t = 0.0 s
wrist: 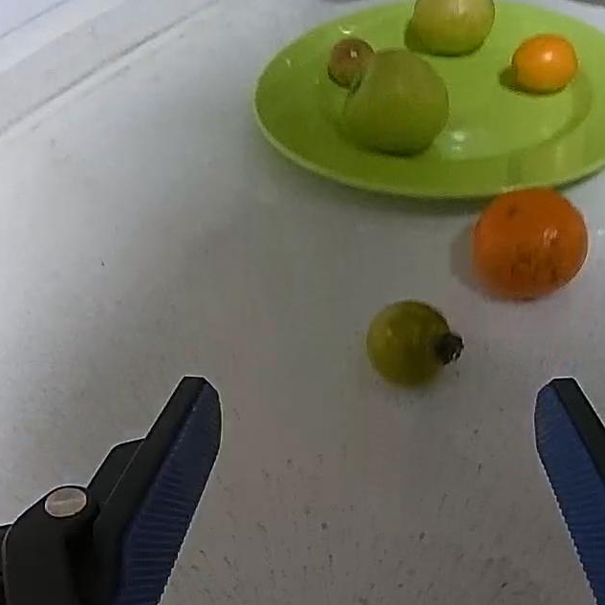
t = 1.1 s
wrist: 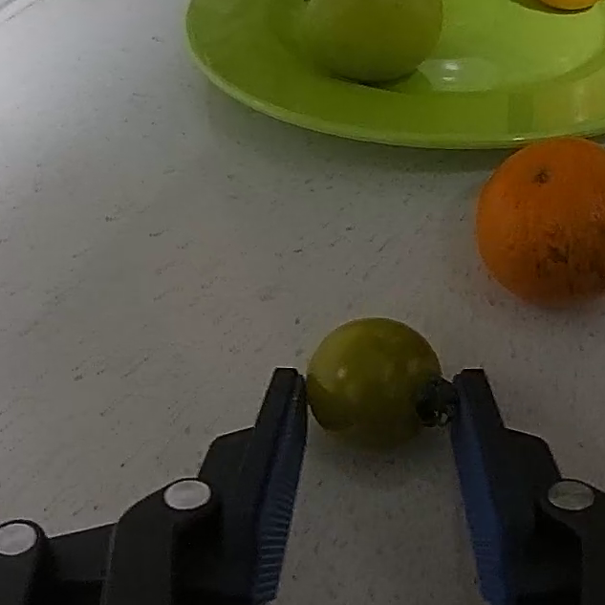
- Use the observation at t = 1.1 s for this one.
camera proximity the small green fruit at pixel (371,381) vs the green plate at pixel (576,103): The small green fruit
